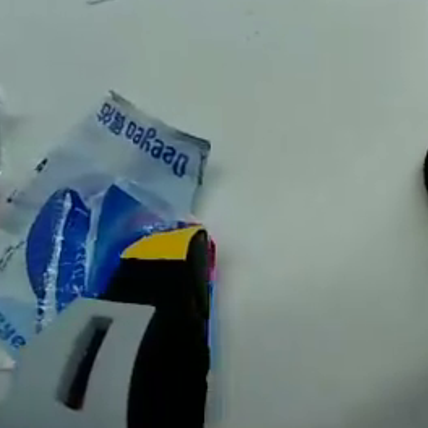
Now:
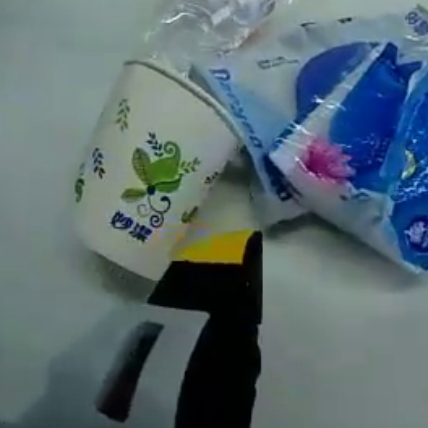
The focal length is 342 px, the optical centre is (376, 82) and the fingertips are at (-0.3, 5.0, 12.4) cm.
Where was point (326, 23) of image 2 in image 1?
[26, 183]
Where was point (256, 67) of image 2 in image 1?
out of view
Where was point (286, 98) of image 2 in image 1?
[28, 289]
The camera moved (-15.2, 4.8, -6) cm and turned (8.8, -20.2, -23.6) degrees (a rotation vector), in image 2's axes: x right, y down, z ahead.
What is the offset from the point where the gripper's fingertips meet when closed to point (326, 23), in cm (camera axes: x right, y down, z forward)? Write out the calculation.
In image 1: (26, 183)
Lens distortion: too large to triangulate
Depth ~ 26.0 cm
Right of the camera = (x - centre x) * depth / focal length = (326 - 376) * 26.0 / 342 = -3.8 cm
Down from the camera = (y - centre y) * depth / focal length = (23 - 82) * 26.0 / 342 = -4.5 cm
From the fingertips = (right, down, depth) - fingertips = (-3.8, -4.5, 26.0) - (-0.3, 5.0, 12.4) = (-3.5, -9.5, 13.6) cm
Is that point where the fingertips would close? no
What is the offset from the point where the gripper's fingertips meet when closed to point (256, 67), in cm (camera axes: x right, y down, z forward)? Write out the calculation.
In image 1: out of view, so can't triangulate
Depth ~ 21.2 cm
Right of the camera ~ -7.7 cm
Down from the camera ~ -1.0 cm
From the fingertips = (right, down, depth) - fingertips = (-7.7, -1.0, 21.2) - (-0.3, 5.0, 12.4) = (-7.4, -6.0, 8.8) cm
Is that point where the fingertips would close? no
